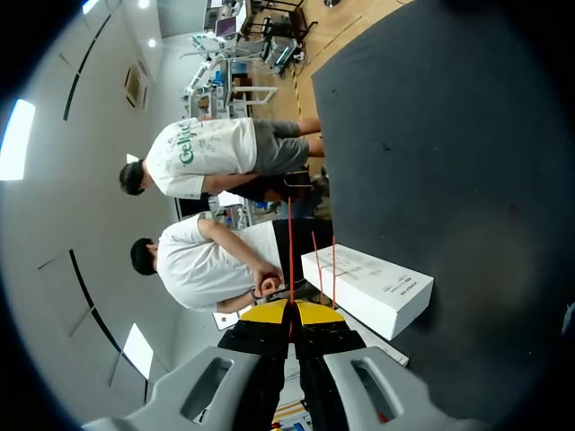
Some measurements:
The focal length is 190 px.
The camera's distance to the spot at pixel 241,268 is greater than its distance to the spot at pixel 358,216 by 426 mm.
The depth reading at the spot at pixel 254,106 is 3422 mm.
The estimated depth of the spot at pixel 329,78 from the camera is 357 mm.
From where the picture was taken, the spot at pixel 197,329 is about 3094 mm away.
